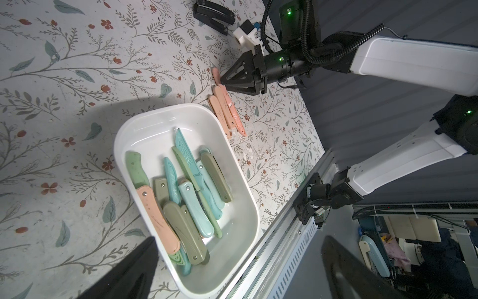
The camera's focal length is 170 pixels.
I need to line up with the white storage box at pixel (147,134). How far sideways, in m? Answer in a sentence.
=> The arm's lateral step to align the jaws with the white storage box at pixel (147,134) is 0.147 metres left.
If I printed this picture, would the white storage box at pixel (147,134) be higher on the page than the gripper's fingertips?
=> Yes.
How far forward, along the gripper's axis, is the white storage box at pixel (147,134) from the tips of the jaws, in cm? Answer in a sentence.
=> To be level with the white storage box at pixel (147,134), the gripper must still advance 18.7 centimetres.
